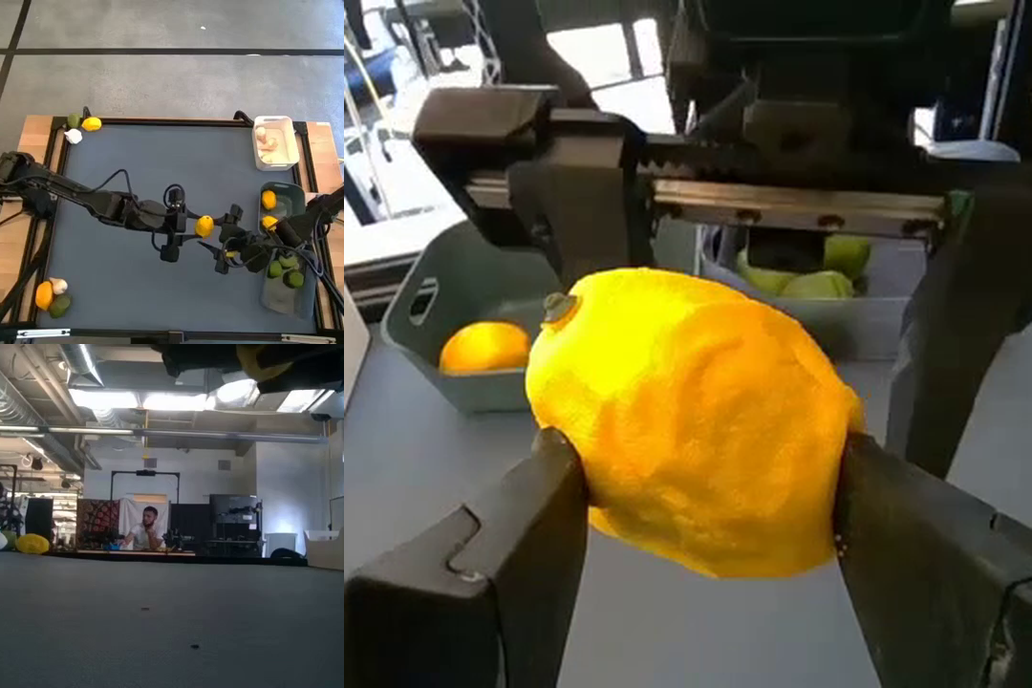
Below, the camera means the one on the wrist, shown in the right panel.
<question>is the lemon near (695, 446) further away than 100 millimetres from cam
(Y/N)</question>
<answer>N</answer>
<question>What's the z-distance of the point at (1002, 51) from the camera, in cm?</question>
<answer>44.2</answer>
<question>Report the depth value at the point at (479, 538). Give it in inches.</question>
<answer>2.6</answer>
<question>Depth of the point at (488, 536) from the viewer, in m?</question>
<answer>0.066</answer>
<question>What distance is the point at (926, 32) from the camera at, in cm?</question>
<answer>12.3</answer>
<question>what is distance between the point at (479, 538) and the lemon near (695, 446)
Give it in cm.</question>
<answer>3.1</answer>
